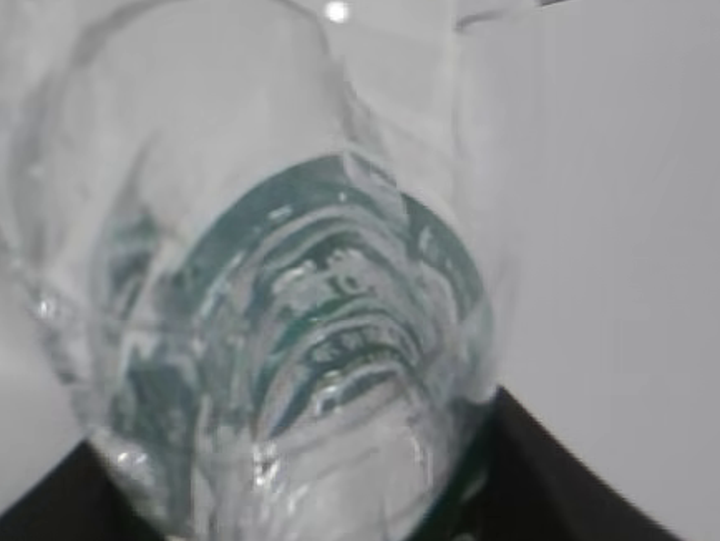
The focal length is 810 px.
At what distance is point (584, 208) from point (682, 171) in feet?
0.171

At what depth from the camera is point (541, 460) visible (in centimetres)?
9.6

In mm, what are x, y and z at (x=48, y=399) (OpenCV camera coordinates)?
(-85, 35, 220)

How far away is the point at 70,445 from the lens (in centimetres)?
22.6

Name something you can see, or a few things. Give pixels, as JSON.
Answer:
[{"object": "bottle", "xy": [267, 344]}]

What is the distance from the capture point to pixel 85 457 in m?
0.094

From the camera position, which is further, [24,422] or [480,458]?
[24,422]

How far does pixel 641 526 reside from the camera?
0.084m

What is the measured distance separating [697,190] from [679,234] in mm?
26

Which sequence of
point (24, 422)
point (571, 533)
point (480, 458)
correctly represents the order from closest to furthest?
point (571, 533), point (480, 458), point (24, 422)

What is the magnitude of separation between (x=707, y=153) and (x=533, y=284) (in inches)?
4.41

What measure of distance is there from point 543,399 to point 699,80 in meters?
0.193

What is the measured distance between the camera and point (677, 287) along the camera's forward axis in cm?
42.5

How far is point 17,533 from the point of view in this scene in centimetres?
7.8

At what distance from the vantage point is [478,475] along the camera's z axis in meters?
0.109

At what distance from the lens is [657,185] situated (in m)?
0.446

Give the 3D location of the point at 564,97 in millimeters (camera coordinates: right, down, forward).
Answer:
(121, -103, 489)

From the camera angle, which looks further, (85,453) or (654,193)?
(654,193)
